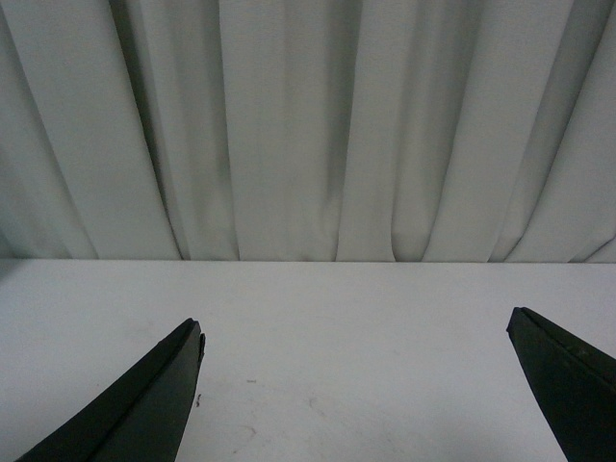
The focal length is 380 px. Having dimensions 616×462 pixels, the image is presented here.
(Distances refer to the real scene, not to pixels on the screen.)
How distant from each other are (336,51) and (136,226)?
1.207 feet

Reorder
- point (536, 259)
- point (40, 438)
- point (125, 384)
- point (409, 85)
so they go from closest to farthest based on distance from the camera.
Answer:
point (125, 384)
point (40, 438)
point (409, 85)
point (536, 259)

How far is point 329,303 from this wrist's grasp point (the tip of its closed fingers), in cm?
41.9

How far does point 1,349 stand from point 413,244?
0.547 metres

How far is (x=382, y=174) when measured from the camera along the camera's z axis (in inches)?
19.18

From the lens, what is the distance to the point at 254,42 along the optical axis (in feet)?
1.320

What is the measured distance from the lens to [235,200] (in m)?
0.519

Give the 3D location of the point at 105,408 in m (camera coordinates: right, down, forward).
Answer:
(-0.037, 0.031, 0.068)

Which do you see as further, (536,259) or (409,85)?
(536,259)

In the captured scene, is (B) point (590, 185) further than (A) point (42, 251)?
No

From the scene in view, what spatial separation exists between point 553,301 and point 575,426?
51.7 cm

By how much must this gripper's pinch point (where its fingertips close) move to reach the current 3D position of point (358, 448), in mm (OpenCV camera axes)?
(37, 168, 241)

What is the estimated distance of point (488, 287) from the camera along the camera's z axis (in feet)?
1.776

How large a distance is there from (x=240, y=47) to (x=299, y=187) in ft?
0.595

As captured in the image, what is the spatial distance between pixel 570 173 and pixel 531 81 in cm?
13.9

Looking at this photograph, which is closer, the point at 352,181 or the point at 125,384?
the point at 125,384

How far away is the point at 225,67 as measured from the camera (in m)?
0.417

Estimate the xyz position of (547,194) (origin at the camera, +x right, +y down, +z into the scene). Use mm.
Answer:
(314, -54, 500)

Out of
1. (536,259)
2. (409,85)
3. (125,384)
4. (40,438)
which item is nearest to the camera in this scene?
(125,384)

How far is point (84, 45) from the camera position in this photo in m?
0.406

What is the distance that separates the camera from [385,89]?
42.4 cm

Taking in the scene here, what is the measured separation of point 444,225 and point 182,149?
36.4cm

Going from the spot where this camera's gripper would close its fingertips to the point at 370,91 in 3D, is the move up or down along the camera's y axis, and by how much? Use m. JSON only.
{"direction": "up", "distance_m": 0.183}

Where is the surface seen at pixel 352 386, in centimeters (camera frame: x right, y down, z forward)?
(4.6, 15.7, 39.8)

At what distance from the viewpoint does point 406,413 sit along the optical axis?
370 mm

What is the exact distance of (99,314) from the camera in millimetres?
499

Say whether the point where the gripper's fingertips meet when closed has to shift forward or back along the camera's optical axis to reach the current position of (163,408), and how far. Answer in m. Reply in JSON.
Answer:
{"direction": "back", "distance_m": 0.021}
